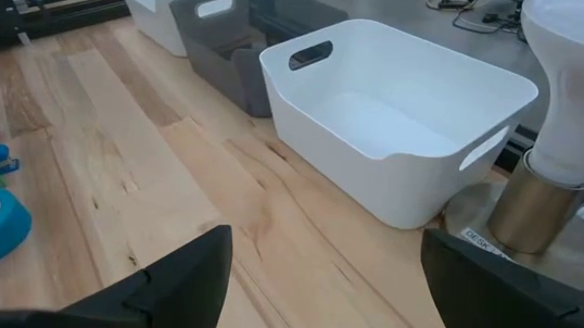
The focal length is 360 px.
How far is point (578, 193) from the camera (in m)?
0.195
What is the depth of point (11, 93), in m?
0.445
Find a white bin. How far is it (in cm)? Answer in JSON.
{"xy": [394, 112], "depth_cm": 37.7}
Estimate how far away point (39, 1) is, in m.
0.625
